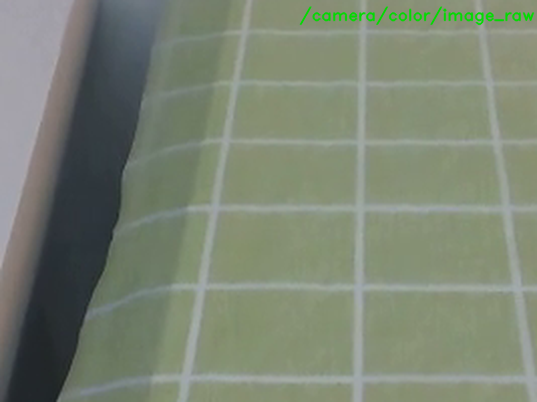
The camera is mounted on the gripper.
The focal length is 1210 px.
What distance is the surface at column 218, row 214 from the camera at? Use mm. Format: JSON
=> {"result_mm": 408}
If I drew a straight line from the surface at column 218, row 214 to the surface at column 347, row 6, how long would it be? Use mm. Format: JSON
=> {"result_mm": 150}
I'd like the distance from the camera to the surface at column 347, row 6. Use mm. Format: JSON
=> {"result_mm": 519}
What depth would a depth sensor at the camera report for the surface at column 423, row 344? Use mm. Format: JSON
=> {"result_mm": 350}
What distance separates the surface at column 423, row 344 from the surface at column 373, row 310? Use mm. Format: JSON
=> {"result_mm": 21}
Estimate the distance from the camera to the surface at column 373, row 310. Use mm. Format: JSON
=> {"result_mm": 364}
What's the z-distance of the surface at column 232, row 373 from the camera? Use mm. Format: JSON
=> {"result_mm": 345}
